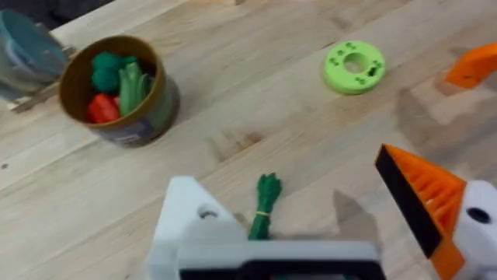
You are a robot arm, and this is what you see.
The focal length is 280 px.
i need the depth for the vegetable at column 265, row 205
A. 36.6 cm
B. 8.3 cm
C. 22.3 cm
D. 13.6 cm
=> A
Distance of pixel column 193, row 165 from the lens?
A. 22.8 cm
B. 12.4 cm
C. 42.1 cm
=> C
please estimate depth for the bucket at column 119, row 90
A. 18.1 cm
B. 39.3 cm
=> B
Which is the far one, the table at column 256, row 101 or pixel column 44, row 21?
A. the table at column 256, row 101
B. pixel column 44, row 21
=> B
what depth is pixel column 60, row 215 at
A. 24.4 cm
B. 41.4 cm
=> B
